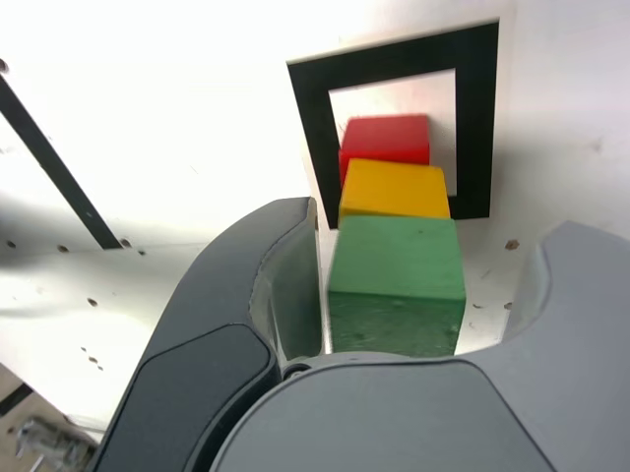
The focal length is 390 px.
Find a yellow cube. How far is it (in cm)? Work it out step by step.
Pixel: (379, 187)
Edges: (343, 190), (445, 186)
Size in the image = sqrt((445 - 343)**2 + (190 - 186)**2) = 102 px
True size ~ 4.0 cm
Depth = focal length * true size / size in the image = 390 * 4.0 / 102 = 15.3 cm
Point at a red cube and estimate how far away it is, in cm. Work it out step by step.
Pixel: (397, 138)
Edges: (339, 152), (428, 147)
Size in the image = sqrt((428 - 339)**2 + (152 - 147)**2) = 89 px
True size ~ 3.9 cm
Depth = focal length * true size / size in the image = 390 * 3.9 / 89 = 17.1 cm
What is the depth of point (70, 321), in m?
0.390
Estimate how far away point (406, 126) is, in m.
0.185
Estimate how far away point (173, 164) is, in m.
0.242
